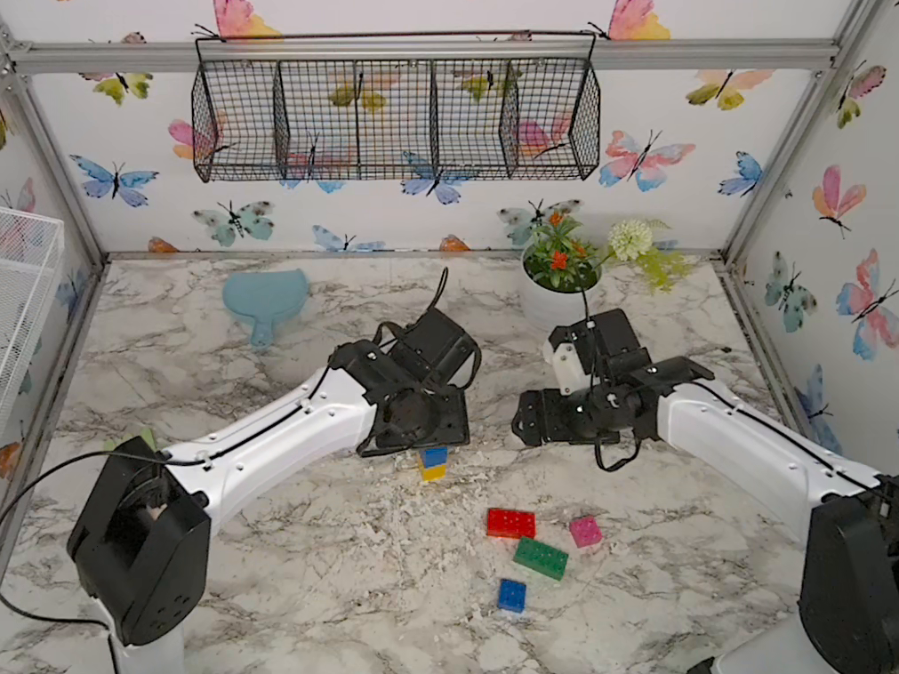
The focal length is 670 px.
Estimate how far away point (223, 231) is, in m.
1.238
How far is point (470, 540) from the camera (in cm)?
89.9
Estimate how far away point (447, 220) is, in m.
1.201
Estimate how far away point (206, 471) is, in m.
0.483
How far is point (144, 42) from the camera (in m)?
0.956
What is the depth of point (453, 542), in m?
0.897
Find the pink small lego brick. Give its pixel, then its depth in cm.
(586, 531), 88.6 cm
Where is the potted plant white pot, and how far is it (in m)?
(560, 270), 1.011 m
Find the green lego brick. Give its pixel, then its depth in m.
(548, 561), 0.864 m
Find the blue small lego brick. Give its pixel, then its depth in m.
(511, 596), 0.837 m
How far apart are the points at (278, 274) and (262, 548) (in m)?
0.504
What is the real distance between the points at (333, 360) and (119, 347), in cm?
63.5
